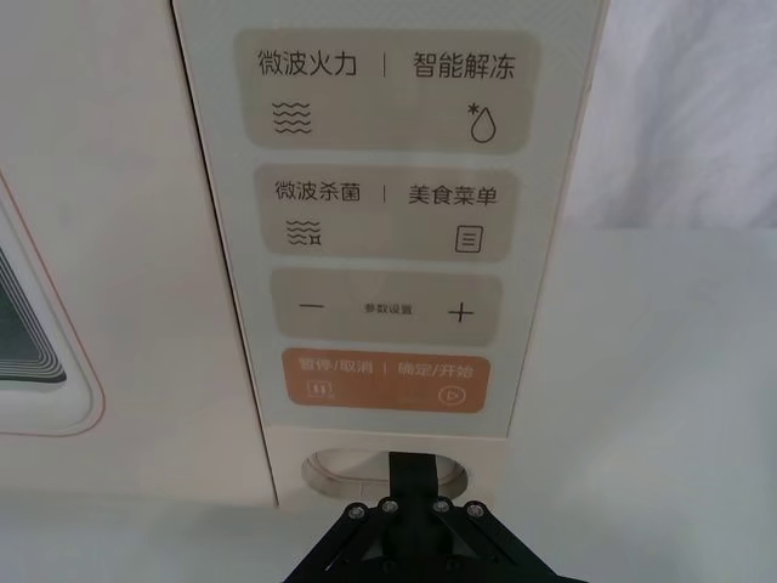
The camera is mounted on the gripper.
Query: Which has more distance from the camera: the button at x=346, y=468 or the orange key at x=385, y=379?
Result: the button
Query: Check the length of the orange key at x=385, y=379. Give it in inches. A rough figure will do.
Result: 2 in
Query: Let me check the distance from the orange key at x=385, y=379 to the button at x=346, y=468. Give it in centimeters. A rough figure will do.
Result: 5 cm
